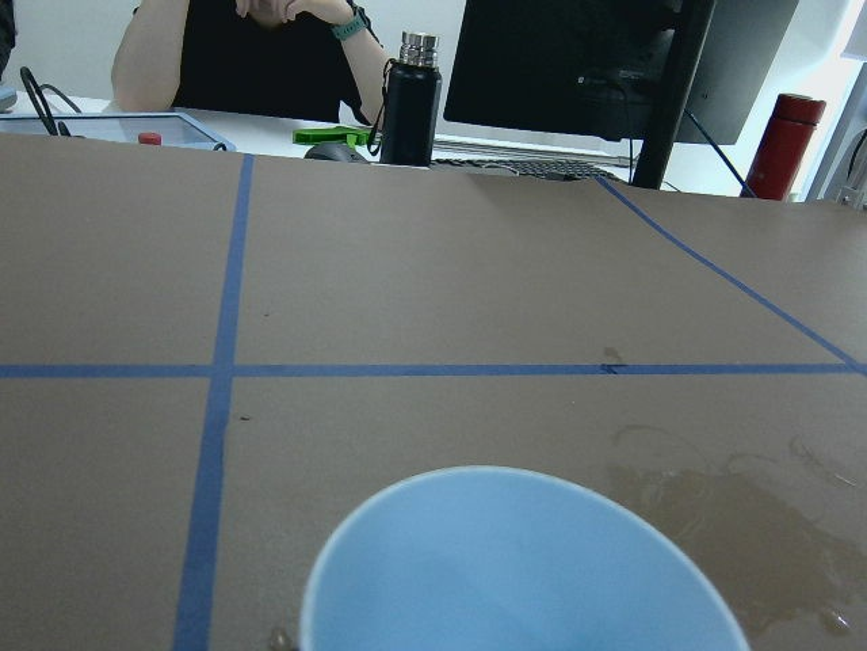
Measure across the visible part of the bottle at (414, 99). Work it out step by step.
Real size ≈ 6.7 cm
Opposite edges: (387, 96), (438, 102)
Apparent size = sqrt((438 - 387)^2 + (102 - 96)^2) = 51 px
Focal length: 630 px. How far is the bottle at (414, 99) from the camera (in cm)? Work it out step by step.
Distance from the camera = focal length * real size / apparent size = 630 * 6.7 / 51 = 82.8 cm
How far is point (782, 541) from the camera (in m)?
0.258
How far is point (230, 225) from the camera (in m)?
0.467
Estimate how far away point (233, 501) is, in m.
0.234
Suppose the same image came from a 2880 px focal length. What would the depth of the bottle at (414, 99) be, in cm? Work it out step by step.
Distance from the camera = focal length * real size / apparent size = 2880 * 6.7 / 51 = 378.4 cm
